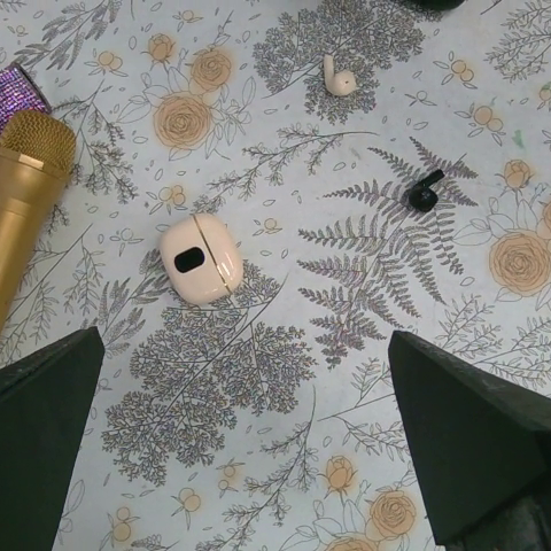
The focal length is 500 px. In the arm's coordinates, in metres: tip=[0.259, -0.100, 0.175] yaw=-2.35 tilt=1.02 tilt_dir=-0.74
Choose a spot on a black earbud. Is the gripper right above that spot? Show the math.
Black earbud: at (418, 195)
Where the gripper would land: (264, 349)
Offset right in the image ≈ 0.097 m
Offset up in the image ≈ 0.094 m
Image right, in the arm's axes = (cos(yaw), sin(yaw)) = (cos(-2.35), sin(-2.35)) = (-0.703, -0.711)
Image up, in the arm's axes = (-sin(yaw), cos(yaw)) = (0.711, -0.703)
Move = offset right × image right + offset up × image up = 0.097 × (-0.703, -0.711) + 0.094 × (0.711, -0.703) = (-0.001, -0.135) m
New position = tip + move = (0.259, -0.100) + (-0.001, -0.135) = (0.258, -0.235) m
Distance to move = √((-0.001)² + (-0.135)²) = 0.135 m
Lined up (within 0.02 m)? 0.135 ≥ 0.02, so no
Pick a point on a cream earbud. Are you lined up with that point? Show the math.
Cream earbud: at (340, 80)
Where the gripper would land: (264, 349)
Offset right in the image ≈ 0.051 m
Offset up in the image ≈ 0.169 m
Image right, in the arm's axes = (cos(yaw), sin(yaw)) = (cos(-2.35), sin(-2.35)) = (-0.703, -0.711)
Image up, in the arm's axes = (-sin(yaw), cos(yaw)) = (0.711, -0.703)
Move = offset right × image right + offset up × image up = 0.051 × (-0.703, -0.711) + 0.169 × (0.711, -0.703) = (0.084, -0.155) m
New position = tip + move = (0.259, -0.100) + (0.084, -0.155) = (0.343, -0.255) m
Distance to move = √(0.084² + (-0.155)²) = 0.176 m
Lined up (within 0.02 m)? 0.176 ≥ 0.02, so no
